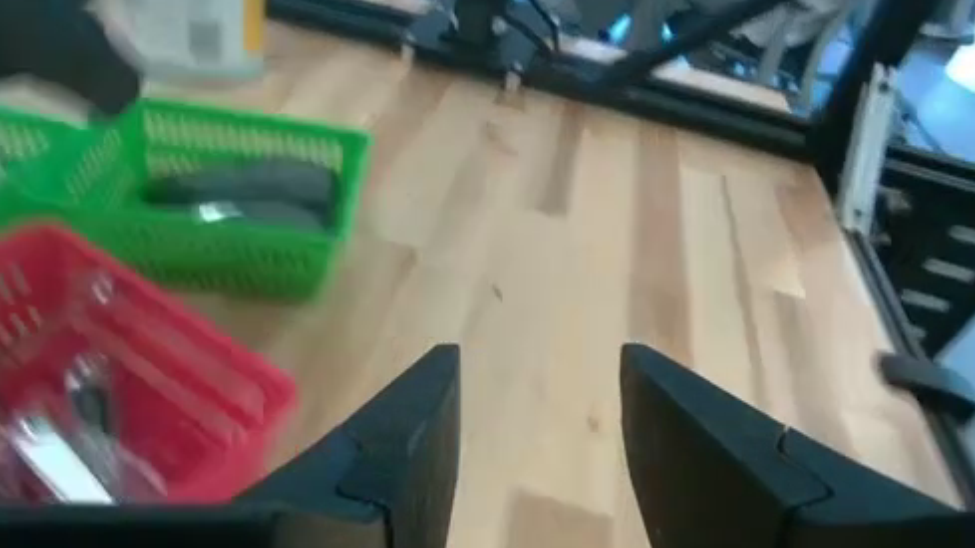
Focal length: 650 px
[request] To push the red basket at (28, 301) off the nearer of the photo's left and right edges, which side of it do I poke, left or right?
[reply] right
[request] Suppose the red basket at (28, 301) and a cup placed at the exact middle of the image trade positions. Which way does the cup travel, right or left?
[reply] left
